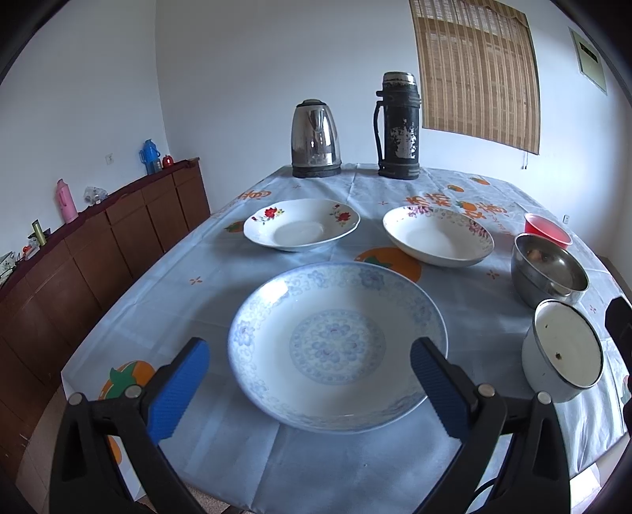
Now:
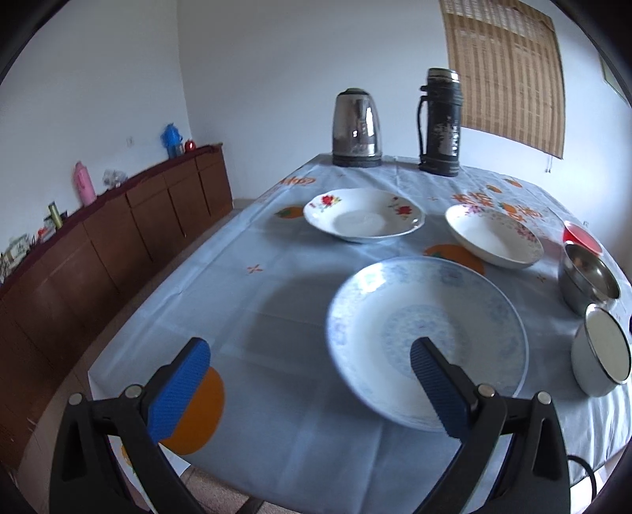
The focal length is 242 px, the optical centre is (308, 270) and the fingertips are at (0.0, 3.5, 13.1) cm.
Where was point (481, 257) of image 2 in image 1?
[418, 258]
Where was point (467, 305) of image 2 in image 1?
[388, 307]
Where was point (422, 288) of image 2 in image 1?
[341, 293]
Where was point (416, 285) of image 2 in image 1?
[334, 290]
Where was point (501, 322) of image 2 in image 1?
[423, 324]
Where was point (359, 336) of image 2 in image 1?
[267, 339]
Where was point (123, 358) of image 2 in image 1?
[88, 360]
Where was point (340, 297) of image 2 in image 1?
[250, 303]
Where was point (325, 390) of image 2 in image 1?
[232, 386]
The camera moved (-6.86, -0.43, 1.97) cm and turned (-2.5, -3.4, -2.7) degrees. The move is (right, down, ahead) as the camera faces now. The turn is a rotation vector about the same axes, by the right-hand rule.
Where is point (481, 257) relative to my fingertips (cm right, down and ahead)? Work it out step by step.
In image 1: (418, 258)
Lens distortion: too large to triangulate
Estimated depth ~ 25.3 cm
Right of the camera ~ 22.2 cm
Down from the camera ~ -1.6 cm
Offset = (right, down, depth) - fingertips = (22.2, -1.6, 25.3) - (0.0, 3.5, 13.1) = (22.2, -5.1, 12.2) cm
Between the fingers? no
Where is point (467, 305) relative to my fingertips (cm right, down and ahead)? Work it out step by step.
In image 1: (388, 307)
Lens distortion: too large to triangulate
Estimated depth ~ 20.1 cm
Right of the camera ~ 15.8 cm
Down from the camera ~ 3.5 cm
Offset = (right, down, depth) - fingertips = (15.8, 3.5, 20.1) - (0.0, 3.5, 13.1) = (15.8, 0.0, 7.0) cm
Between the fingers? no
